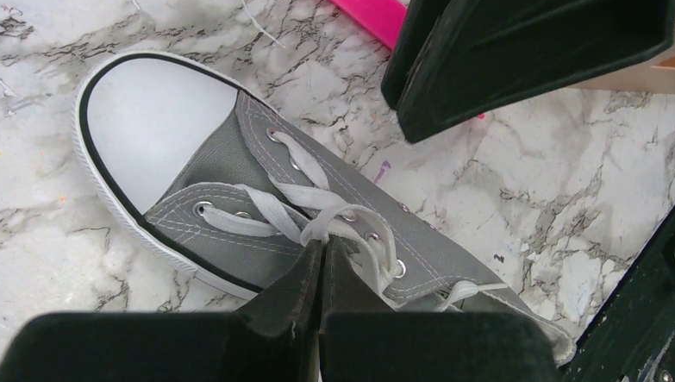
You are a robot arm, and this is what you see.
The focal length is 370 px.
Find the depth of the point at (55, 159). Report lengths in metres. 0.177
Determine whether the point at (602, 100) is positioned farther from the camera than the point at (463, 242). yep
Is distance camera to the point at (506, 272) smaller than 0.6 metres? yep
